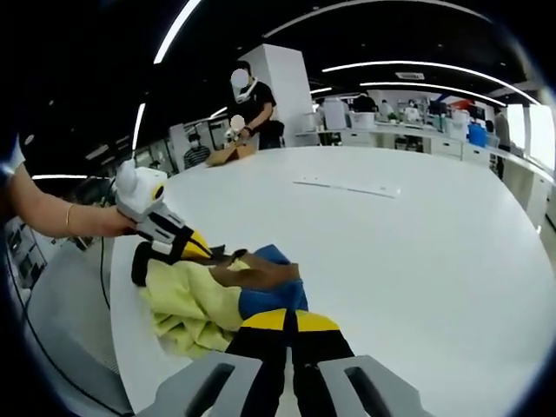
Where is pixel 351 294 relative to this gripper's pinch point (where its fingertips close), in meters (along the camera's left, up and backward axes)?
(-0.064, -0.025, -0.063)

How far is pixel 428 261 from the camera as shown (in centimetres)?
19.3

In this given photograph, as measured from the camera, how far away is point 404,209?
0.310 m

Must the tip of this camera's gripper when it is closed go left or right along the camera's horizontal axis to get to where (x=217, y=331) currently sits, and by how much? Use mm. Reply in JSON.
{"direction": "left", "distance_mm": 78}

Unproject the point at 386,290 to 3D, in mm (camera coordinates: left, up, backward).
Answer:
(-116, -77, -181)

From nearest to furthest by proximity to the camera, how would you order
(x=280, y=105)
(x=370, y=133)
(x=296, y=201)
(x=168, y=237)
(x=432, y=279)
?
(x=432, y=279) → (x=168, y=237) → (x=296, y=201) → (x=370, y=133) → (x=280, y=105)

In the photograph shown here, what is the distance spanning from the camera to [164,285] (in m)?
0.161

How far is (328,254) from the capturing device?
0.841 feet

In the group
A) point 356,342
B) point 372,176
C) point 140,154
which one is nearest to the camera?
point 356,342

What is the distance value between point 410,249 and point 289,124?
9.927 ft

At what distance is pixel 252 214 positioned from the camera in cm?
41.4

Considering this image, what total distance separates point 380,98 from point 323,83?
6.113 ft

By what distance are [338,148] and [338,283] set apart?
0.922 meters

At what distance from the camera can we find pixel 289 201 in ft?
1.420

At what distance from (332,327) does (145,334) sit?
10.30 inches

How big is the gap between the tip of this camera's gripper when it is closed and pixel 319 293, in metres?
0.084

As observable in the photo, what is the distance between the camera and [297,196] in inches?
17.78

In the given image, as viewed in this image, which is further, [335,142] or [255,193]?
[335,142]

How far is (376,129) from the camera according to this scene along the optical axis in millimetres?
2004

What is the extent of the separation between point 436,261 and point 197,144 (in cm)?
326.2

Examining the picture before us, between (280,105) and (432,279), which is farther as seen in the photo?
(280,105)

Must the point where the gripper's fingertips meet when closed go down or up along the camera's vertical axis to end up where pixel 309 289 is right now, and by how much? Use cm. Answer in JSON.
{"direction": "down", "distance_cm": 2.3}

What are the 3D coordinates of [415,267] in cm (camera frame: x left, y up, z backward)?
(-17.1, -5.7, -19.4)

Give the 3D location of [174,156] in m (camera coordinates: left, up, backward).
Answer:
(3.594, 2.173, -4.875)

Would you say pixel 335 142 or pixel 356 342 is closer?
pixel 356 342

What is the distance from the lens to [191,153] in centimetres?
259.6

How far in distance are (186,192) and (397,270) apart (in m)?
0.859
